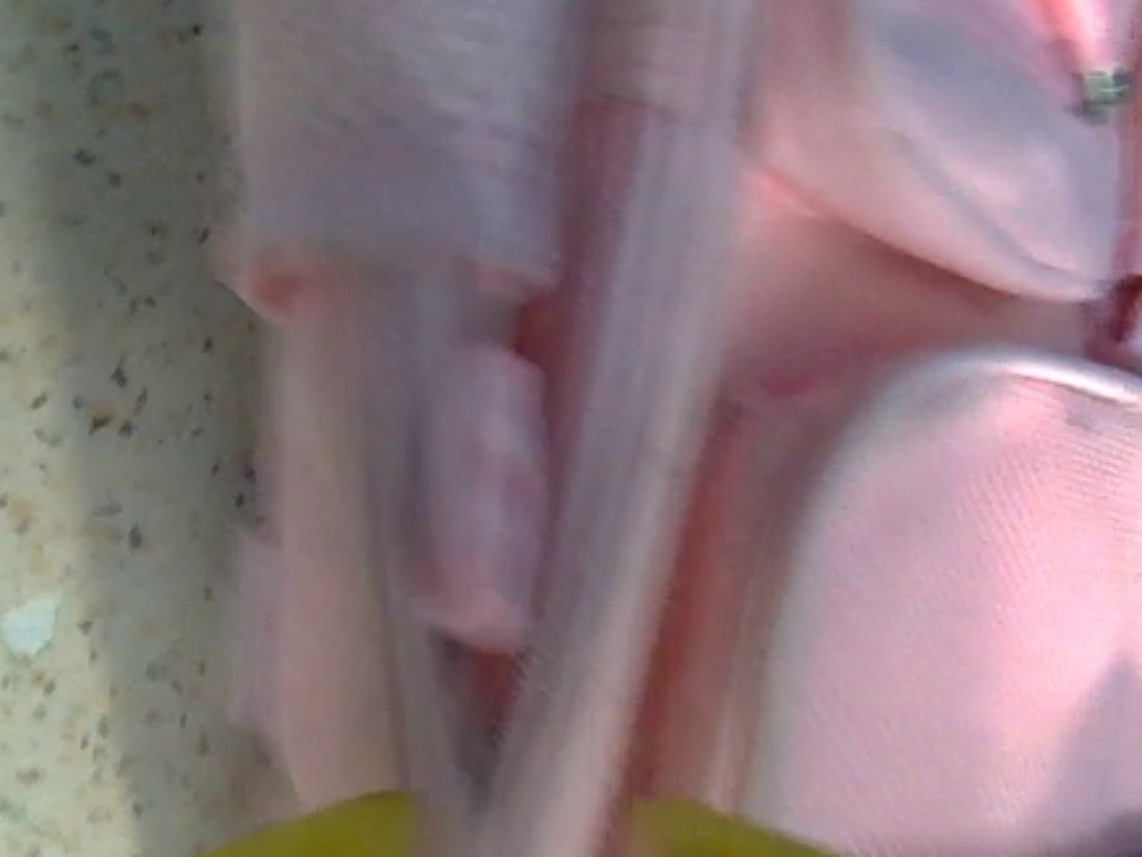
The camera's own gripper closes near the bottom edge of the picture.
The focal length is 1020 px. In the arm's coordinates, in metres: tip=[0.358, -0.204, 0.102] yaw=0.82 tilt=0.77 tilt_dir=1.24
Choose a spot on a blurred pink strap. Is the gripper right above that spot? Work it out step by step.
Blurred pink strap: pixel (586, 638)
Spot straight below the gripper: (432, 795)
Offset right in the picture ≈ 0.015 m
Offset up in the picture ≈ 0.015 m
Picture right, in the arm's axes = (cos(yaw), sin(yaw)) = (cos(0.82), sin(0.82)) = (0.682, 0.731)
Picture up, in the arm's axes = (-sin(yaw), cos(yaw)) = (-0.731, 0.682)
Move = offset right × picture right + offset up × picture up = 0.015 × (0.682, 0.731) + 0.015 × (-0.731, 0.682) = (-0.001, 0.021) m
New position = tip + move = (0.358, -0.204) + (-0.001, 0.021) = (0.357, -0.183) m
Length of the move = √((-0.001)² + 0.021²) = 0.021 m
Lined up (within 0.02 m)? 0.021 ≥ 0.02, so no
